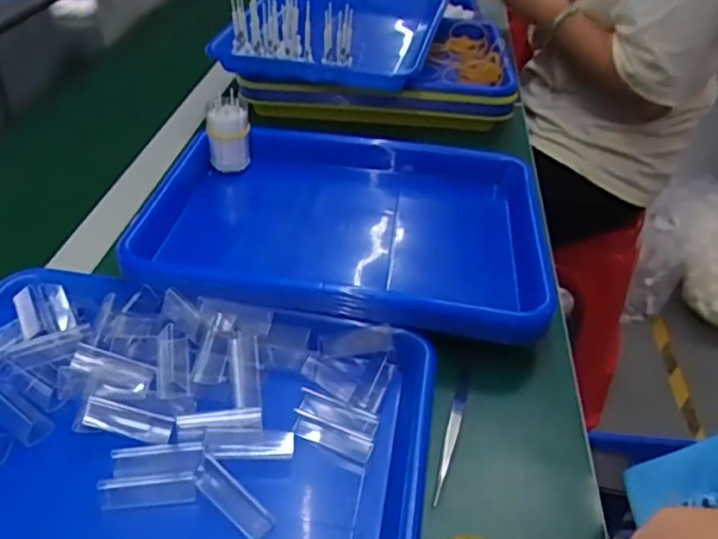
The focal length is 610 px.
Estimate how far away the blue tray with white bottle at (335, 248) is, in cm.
55.2
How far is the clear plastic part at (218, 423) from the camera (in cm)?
38.5
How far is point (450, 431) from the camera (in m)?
0.41
